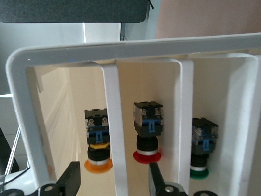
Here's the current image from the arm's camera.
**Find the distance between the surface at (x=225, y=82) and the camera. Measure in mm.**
211 millimeters

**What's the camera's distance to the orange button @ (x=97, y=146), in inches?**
8.2 inches

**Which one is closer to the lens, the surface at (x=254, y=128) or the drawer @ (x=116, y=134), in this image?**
The drawer @ (x=116, y=134)

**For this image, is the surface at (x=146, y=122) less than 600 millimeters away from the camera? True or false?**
True

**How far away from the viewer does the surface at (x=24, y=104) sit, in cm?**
12.9 centimeters

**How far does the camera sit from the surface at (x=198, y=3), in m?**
0.397 meters

